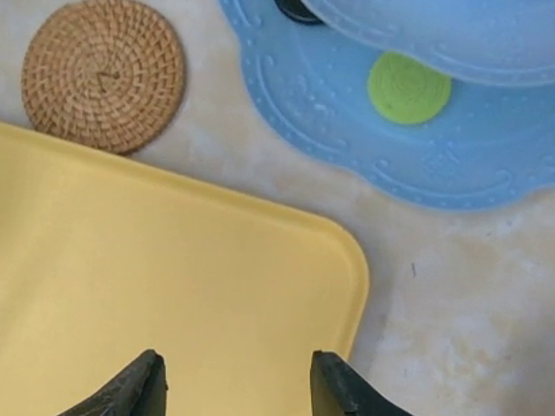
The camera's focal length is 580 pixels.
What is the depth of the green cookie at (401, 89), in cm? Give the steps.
True size ≈ 4.3 cm
Edges: (369, 74), (440, 109)
Size in pixels = √((440 - 369)² + (109 - 74)²) = 79 px
Depth = focal length · true size / size in pixels = 580 · 4.3 / 79 = 31.6 cm
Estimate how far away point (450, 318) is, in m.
0.31
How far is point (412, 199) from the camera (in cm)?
29.9
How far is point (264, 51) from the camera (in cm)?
32.3
